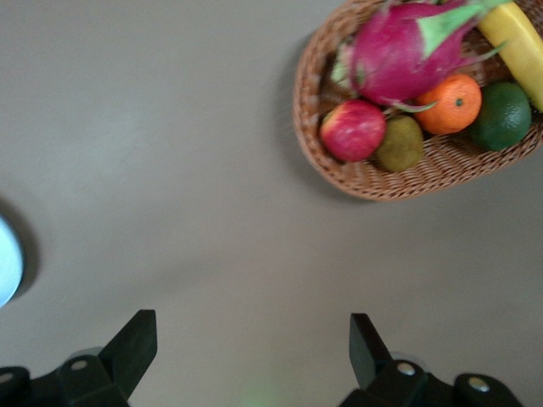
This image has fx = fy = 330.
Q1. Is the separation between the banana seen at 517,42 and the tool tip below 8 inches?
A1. No.

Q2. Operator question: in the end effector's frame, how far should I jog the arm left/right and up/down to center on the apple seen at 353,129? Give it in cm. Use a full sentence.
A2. The sideways and vertical offset from the gripper's axis to the apple seen at 353,129 is 9.9 centimetres to the right and 13.1 centimetres up.

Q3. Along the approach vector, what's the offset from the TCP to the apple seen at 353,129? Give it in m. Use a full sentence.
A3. The forward offset of the apple seen at 353,129 from the gripper's fingertips along the approach axis is 0.218 metres.

